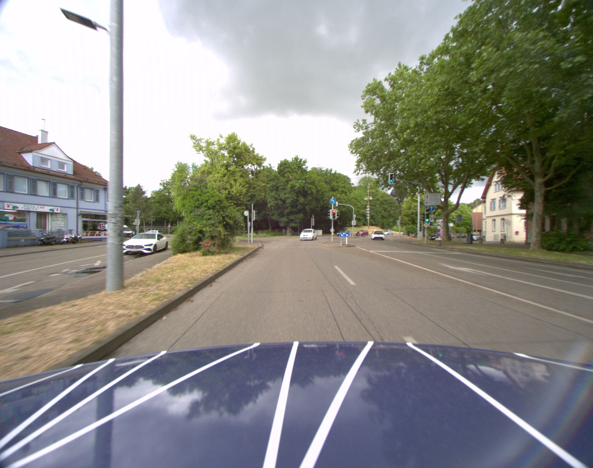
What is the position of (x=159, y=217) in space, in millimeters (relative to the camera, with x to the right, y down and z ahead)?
(-45136, -5301, 72394)

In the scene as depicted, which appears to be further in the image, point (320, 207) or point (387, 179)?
point (320, 207)

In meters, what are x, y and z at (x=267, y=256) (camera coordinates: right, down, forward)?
(-1.77, 1.36, 13.23)

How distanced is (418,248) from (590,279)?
1107 centimetres

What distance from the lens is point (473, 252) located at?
49.5 feet

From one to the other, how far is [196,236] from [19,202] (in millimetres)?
23639

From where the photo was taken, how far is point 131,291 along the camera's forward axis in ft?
18.1

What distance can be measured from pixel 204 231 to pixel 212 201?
1713 mm

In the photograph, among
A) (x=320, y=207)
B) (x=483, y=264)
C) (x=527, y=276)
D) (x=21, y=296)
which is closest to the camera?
(x=21, y=296)

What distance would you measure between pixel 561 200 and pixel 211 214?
23550mm

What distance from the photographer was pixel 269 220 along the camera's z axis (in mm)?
72613

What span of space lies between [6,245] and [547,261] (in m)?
35.2

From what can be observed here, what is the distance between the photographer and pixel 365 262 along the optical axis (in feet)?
34.3

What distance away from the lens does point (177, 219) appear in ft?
258

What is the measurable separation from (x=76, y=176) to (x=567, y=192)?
45235mm

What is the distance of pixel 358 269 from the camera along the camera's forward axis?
8707 mm

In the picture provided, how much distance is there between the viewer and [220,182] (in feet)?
64.5

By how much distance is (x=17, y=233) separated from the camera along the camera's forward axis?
17.7m

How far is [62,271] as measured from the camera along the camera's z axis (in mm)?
9414

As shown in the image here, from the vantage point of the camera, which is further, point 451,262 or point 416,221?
point 416,221

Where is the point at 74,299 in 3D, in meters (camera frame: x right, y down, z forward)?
(-5.30, 1.56, 5.29)

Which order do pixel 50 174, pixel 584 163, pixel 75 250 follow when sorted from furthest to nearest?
pixel 50 174 > pixel 75 250 > pixel 584 163
